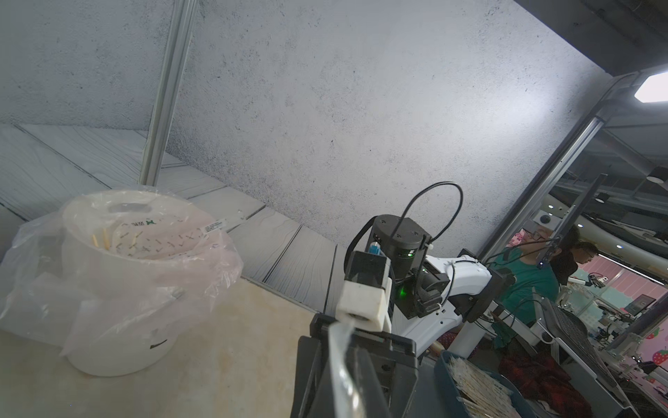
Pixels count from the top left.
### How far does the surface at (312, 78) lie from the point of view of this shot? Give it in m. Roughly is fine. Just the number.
0.62

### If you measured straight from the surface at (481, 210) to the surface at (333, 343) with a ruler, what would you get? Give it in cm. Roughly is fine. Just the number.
69

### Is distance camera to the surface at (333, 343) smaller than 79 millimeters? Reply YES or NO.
NO

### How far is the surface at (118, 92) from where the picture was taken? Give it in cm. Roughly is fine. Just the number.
53

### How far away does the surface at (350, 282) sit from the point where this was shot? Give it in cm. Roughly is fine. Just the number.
16

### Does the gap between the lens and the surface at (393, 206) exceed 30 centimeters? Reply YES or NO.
YES

